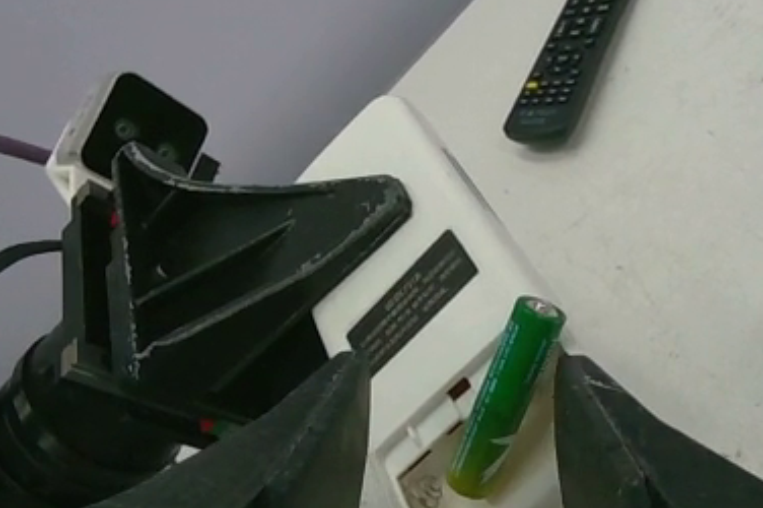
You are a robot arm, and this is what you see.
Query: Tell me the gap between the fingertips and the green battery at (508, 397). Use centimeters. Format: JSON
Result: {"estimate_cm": 1.5}
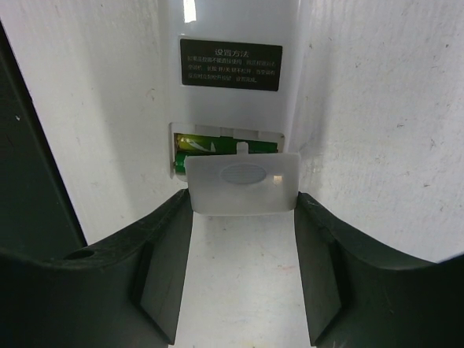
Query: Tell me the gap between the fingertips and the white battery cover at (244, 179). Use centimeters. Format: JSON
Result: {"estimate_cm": 1.9}
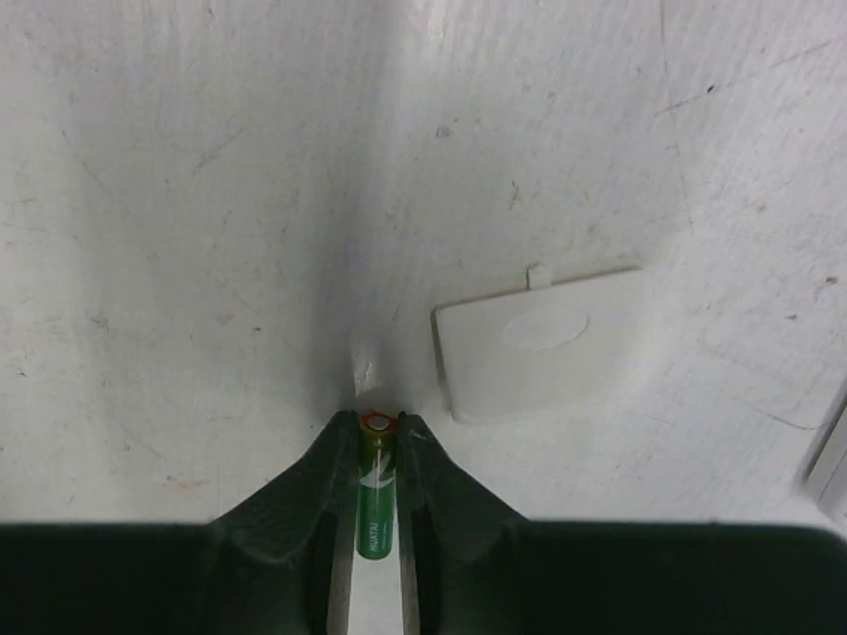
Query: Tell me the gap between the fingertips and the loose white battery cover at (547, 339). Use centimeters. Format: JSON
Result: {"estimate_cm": 4.8}
